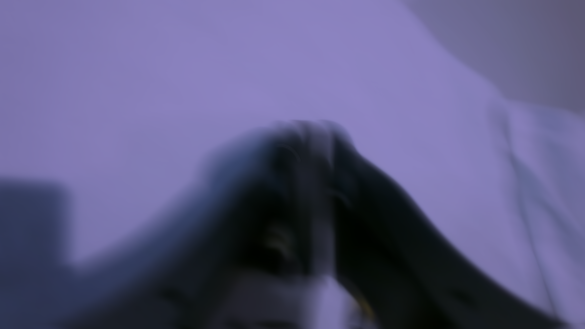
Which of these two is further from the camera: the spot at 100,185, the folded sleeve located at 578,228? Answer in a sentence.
The folded sleeve located at 578,228 sits farther back.
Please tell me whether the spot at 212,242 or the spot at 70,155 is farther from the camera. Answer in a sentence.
The spot at 70,155 is further.
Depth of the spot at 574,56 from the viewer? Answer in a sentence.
I'd say 0.226 meters.
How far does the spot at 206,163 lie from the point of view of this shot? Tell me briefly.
0.126 meters.
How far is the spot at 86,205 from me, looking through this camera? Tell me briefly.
Maybe 0.112 meters.
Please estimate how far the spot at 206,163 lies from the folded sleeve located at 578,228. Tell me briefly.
Best guess: 0.201 meters.
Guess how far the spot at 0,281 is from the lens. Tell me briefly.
Approximately 0.102 meters.
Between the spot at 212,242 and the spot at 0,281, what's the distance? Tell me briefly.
Around 0.067 meters, point to point.
